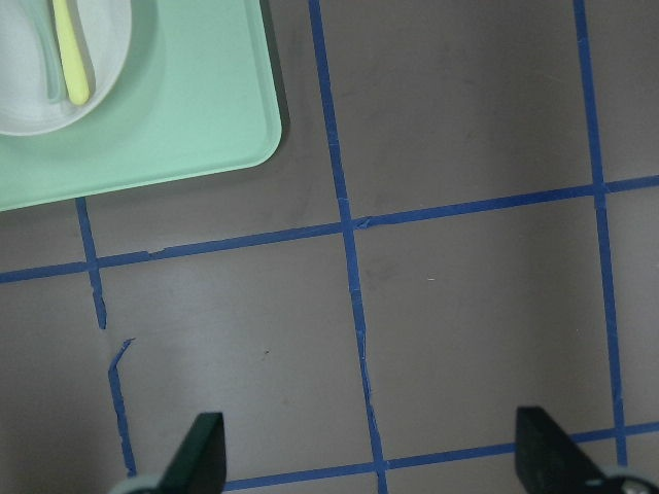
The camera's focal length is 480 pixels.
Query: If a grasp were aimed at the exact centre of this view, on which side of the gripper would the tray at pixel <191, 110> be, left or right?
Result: Left
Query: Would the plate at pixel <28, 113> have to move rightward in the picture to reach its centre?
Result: Yes
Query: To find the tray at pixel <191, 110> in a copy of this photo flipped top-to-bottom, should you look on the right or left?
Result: Left
